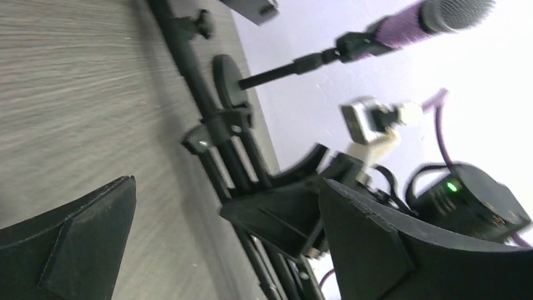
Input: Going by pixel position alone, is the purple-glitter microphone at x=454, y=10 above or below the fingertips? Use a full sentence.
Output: In the picture, the purple-glitter microphone at x=454, y=10 is above the fingertips.
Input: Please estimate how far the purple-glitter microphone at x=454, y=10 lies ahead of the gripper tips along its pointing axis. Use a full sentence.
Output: For the fingertips to be even with the purple-glitter microphone at x=454, y=10, the arm must advance 0.204 meters.
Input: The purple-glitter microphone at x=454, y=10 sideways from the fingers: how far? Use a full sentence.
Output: I need to move sideways to line up with the purple-glitter microphone at x=454, y=10, and the move is 0.212 meters to the right.
